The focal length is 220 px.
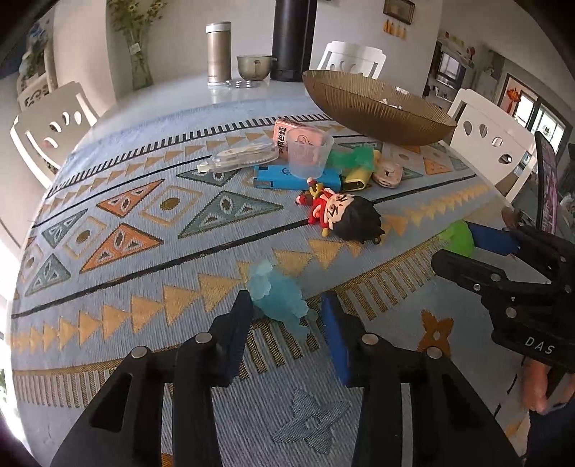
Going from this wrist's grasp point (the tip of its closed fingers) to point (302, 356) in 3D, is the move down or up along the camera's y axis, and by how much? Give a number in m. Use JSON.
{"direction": "down", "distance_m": 0.029}

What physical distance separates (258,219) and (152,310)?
102 mm

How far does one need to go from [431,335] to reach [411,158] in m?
0.250

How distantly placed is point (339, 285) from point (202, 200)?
129 millimetres

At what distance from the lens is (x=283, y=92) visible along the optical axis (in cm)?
42.2

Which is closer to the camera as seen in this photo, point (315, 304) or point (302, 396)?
point (302, 396)

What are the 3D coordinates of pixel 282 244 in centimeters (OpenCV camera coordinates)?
(-0.2, 0.3, 15.5)

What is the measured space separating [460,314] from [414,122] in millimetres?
210

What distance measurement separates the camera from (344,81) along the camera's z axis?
34.8 centimetres

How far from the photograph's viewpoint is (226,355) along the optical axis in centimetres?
6.7

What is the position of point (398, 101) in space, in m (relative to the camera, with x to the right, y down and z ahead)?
(0.226, -0.275, 0.332)

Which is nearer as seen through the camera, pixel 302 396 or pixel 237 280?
pixel 302 396

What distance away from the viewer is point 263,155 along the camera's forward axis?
7.64 inches

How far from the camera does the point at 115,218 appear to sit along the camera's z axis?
0.159 meters

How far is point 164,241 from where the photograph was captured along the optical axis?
0.489 ft

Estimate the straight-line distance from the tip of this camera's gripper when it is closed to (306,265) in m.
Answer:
0.027

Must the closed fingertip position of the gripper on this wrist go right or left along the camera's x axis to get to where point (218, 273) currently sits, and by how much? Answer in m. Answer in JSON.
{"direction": "left", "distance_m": 0.042}

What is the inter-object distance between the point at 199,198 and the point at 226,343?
14.2 centimetres

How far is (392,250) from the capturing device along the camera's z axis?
15.8 cm

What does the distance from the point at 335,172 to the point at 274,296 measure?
13.6cm

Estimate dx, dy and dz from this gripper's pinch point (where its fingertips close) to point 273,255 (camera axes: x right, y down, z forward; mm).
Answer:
(-8, -24, 18)

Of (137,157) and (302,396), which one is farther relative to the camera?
(137,157)

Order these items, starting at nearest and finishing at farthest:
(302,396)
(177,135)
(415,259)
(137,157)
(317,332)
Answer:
(302,396)
(317,332)
(415,259)
(137,157)
(177,135)

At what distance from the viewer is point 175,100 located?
385 mm

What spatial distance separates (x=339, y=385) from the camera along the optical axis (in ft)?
0.322

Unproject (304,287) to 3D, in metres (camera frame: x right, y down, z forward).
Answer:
(0.012, 0.030, 0.135)

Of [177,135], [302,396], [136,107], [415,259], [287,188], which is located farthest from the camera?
[136,107]
